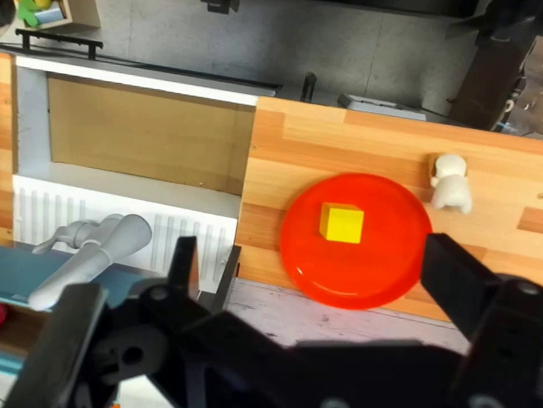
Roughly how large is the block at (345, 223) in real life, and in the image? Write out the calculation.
Real size: about 5.1 cm
Edges: (320, 220), (362, 226)
Size in the image = sqrt((362 - 320)^2 + (226 - 220)^2) = 42 px
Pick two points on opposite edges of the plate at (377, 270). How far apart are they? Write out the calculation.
Real size: about 18.0 cm
Edges: (335, 306), (370, 174)
Size in the image = sqrt((370 - 335)^2 + (306 - 174)^2) = 137 px
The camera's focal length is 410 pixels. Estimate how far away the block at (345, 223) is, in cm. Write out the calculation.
Distance = focal length * real size / size in the image = 410 * 5.1 / 42 = 49.8 cm
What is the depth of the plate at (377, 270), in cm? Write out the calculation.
Distance = focal length * real size / size in the image = 410 * 18.0 / 137 = 53.9 cm
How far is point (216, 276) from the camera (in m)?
0.60
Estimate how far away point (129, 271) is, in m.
0.60
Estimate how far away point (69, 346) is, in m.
0.09
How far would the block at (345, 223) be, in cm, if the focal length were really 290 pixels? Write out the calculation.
Distance = focal length * real size / size in the image = 290 * 5.1 / 42 = 35.2 cm
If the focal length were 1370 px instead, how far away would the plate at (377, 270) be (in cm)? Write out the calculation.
Distance = focal length * real size / size in the image = 1370 * 18.0 / 137 = 180.0 cm
